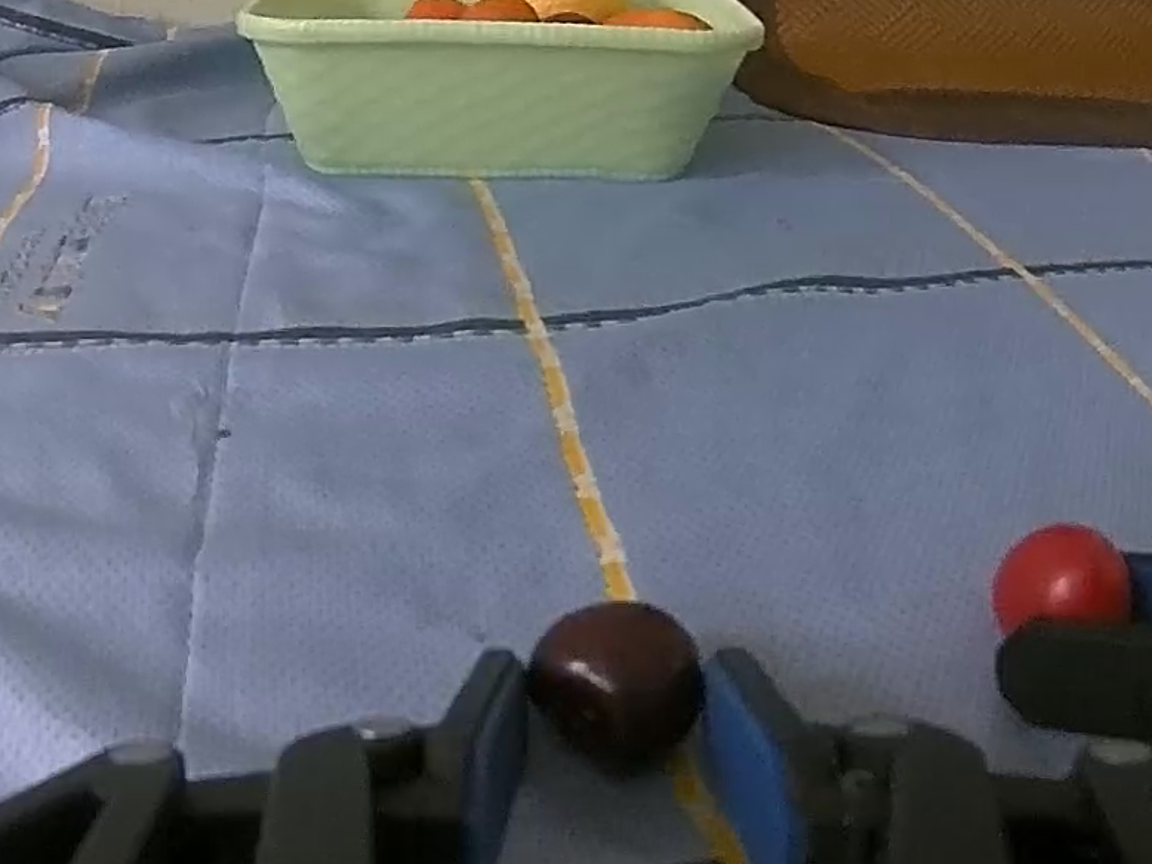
### The pale green tub at (493,102) doesn't move, so does the blue striped cloth at (308,472) have to travel farther from the camera or closer to the camera to get to it?
farther

### Is the dark maroon fruit at (615,682) under 0.01 meters wide?
no

### Against the pale green tub at (493,102), is the dark maroon fruit at (615,682) farther from or nearer to the camera? Reply farther or closer.
closer

### Is the dark maroon fruit at (615,682) down or up from the pale green tub at (493,102), going by the image?
down

